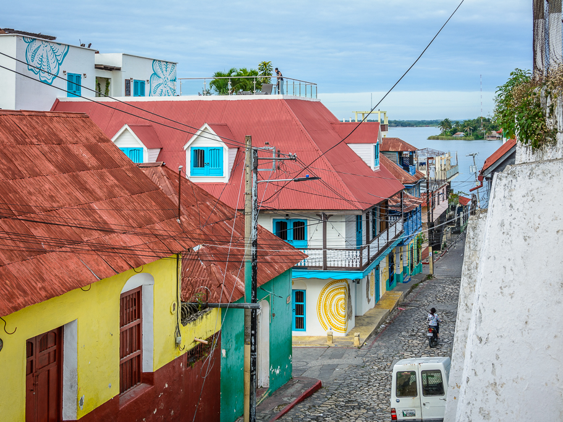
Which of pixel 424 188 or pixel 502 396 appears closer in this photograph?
pixel 502 396

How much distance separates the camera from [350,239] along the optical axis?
2690 centimetres

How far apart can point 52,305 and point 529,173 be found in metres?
7.25

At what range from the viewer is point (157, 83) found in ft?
130

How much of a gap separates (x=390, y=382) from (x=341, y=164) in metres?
10.8

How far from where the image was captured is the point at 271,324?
60.4ft

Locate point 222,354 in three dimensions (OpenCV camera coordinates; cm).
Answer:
(-142, 346, 1468)

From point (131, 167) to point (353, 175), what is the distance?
54.7ft

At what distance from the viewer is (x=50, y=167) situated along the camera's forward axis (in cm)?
1024

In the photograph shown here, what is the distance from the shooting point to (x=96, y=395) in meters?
9.83

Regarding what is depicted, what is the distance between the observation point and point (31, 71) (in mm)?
30080

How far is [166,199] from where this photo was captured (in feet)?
41.3

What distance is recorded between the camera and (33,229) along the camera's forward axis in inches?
343

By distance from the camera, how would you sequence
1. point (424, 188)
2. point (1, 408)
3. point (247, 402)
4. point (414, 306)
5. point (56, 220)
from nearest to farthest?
point (1, 408) → point (56, 220) → point (247, 402) → point (414, 306) → point (424, 188)

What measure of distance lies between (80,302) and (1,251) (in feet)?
5.62

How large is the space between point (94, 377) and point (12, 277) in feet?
9.30

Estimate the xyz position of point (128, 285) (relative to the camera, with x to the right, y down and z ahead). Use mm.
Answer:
(-2733, 1339, 10852)

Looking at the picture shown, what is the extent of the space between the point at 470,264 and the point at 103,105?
73.3 ft

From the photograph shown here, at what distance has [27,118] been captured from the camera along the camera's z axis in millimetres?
10827

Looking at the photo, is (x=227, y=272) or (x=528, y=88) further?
(x=227, y=272)

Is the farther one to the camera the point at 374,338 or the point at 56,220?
the point at 374,338

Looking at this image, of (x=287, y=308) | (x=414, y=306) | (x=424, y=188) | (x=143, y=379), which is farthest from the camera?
(x=424, y=188)

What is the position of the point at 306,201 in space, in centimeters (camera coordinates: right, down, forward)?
(107, -42, 2565)
